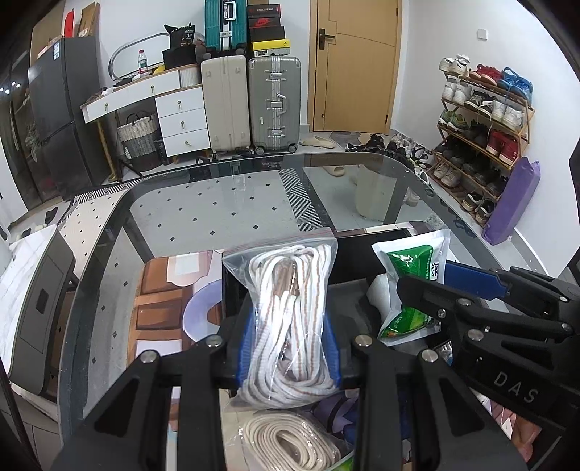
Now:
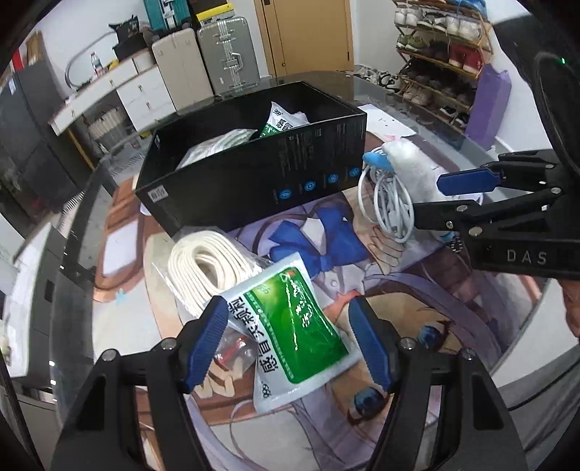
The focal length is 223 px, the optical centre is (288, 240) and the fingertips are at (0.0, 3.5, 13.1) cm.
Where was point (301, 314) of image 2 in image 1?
out of view
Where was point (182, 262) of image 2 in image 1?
[264, 439]
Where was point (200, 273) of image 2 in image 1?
[284, 454]
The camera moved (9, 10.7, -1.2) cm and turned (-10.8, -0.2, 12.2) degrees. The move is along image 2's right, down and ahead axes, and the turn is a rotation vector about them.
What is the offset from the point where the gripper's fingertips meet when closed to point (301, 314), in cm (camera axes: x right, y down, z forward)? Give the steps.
In image 1: out of view, so can't triangulate
Estimated depth ≈ 12.5 cm
Right of the camera ≈ 0.8 cm
Down from the camera ≈ 4.3 cm
From the fingertips = (right, down, depth) − fingertips = (0.8, 4.3, 12.5) − (0.0, 3.5, 13.1) = (0.8, 0.8, -0.6) cm
Between the fingers? yes
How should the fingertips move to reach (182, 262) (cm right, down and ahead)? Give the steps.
In image 1: (264, 439)
Lens distortion: too large to triangulate
Estimated depth ≈ 14.9 cm
Right of the camera ≈ -7.7 cm
Down from the camera ≈ 1.6 cm
From the fingertips = (right, down, depth) − fingertips = (-7.7, 1.6, 14.9) − (0.0, 3.5, 13.1) = (-7.7, -1.9, 1.8) cm
Between the fingers? no
